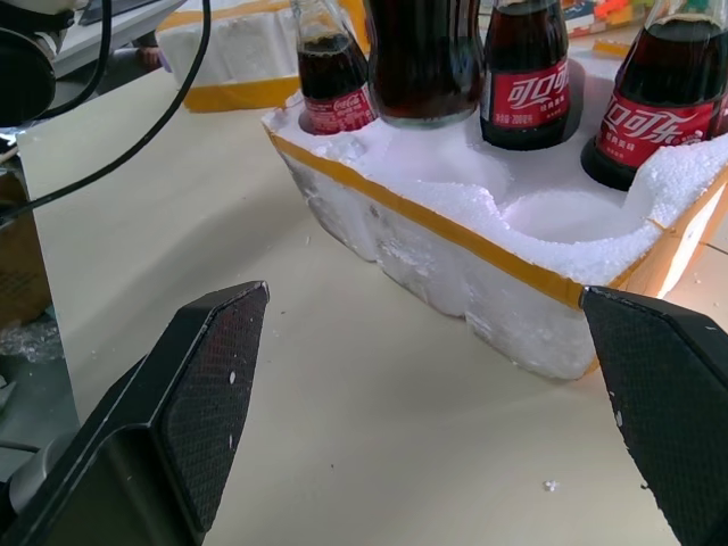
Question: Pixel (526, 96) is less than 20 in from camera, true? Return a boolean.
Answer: True

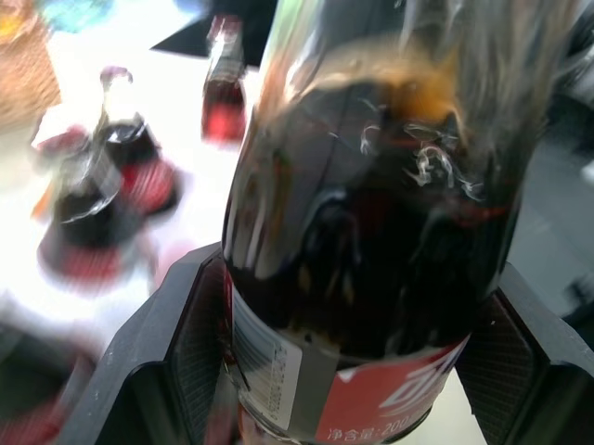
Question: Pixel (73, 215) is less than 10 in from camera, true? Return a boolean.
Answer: True

